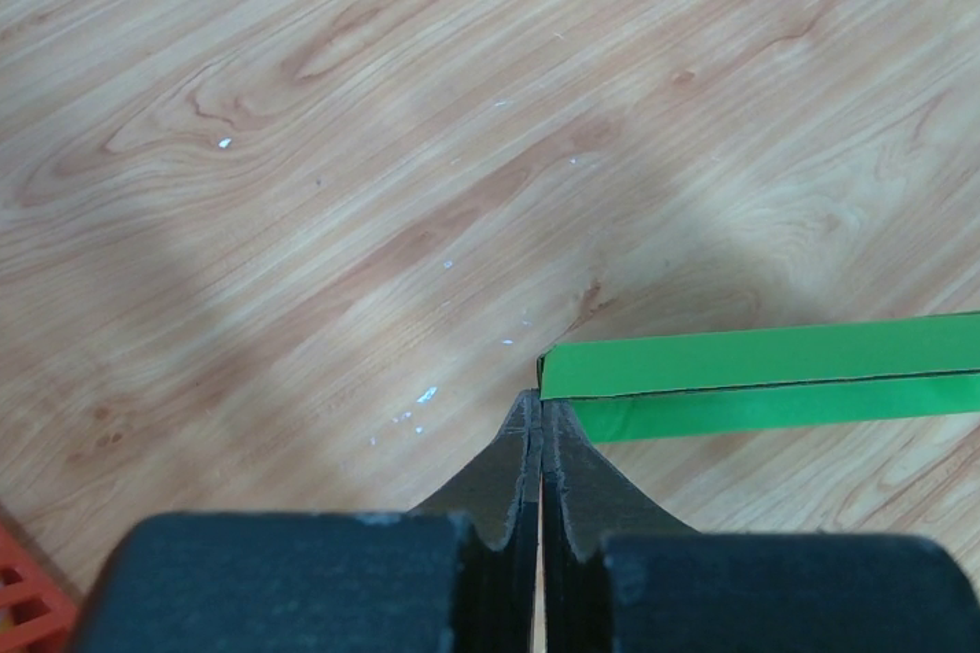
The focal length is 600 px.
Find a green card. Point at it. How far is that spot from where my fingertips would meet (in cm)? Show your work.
Where the fingertips would meet: at (541, 404), depth: about 14.9 cm
Green card: at (935, 364), depth: about 13.4 cm
Ahead = object depth - fingertip depth = 13.4 - 14.9 = -1.5 cm
Right of the fingertips: about 9.0 cm
Down from the fingertips: about -1.1 cm
Straight-line distance = sqrt(ahead^2 + right^2 + down^2) = sqrt((-1.5)^2 + 9.0^2 + (-1.1)^2) = 9.2 cm
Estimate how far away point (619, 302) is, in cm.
24.4
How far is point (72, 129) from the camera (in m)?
0.24
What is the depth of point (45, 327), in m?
0.23
